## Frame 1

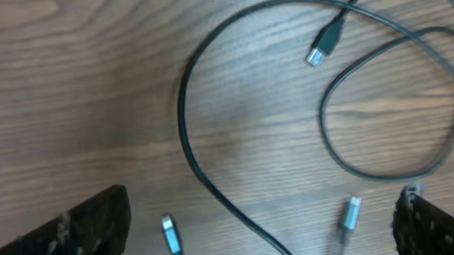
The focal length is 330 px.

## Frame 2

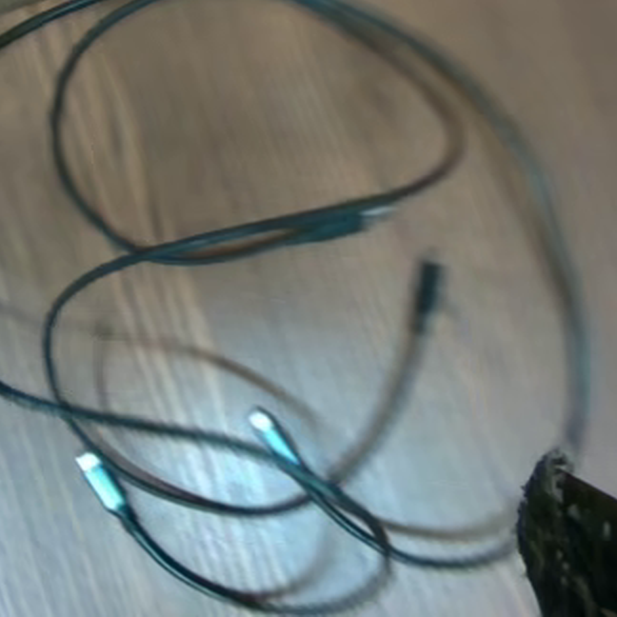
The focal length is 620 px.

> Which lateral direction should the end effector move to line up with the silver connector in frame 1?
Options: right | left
right
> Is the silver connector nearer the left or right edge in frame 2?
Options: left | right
left
